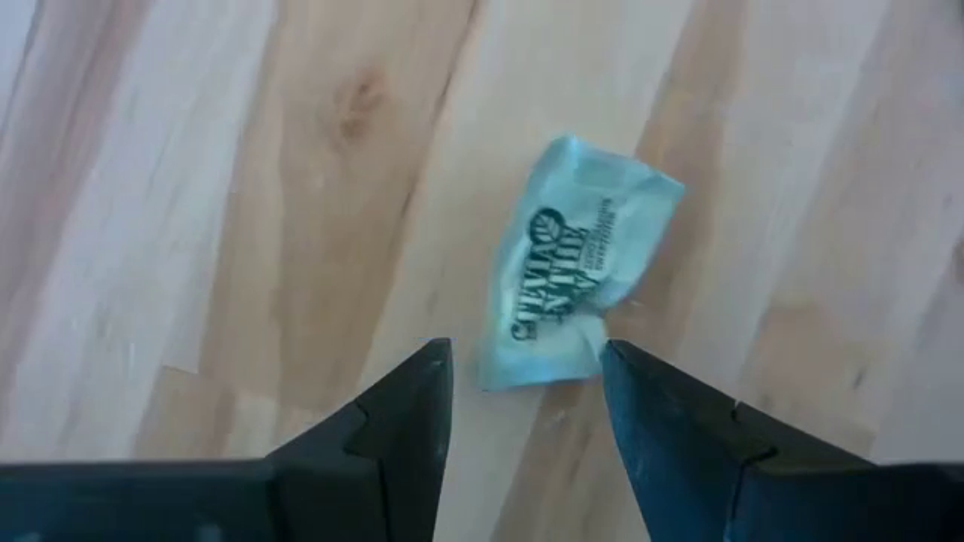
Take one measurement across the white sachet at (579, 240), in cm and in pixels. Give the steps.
True span ~ 5.5 cm
Opposite edges: (511, 386), (619, 157)
Span in the image = sqrt((619 - 511)**2 + (386 - 157)**2) = 253 px
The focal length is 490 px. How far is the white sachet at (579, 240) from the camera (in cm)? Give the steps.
Depth = focal length * true span / span in the image = 490 * 5.5 / 253 = 10.7 cm
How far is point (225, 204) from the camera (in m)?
0.11
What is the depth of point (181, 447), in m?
0.11
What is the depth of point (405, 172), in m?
0.11
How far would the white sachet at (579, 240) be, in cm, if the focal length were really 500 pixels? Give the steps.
Depth = focal length * true span / span in the image = 500 * 5.5 / 253 = 10.9 cm
